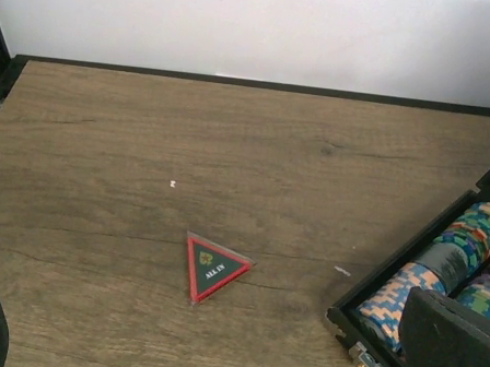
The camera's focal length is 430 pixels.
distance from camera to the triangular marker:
15.0 in
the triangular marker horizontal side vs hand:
right
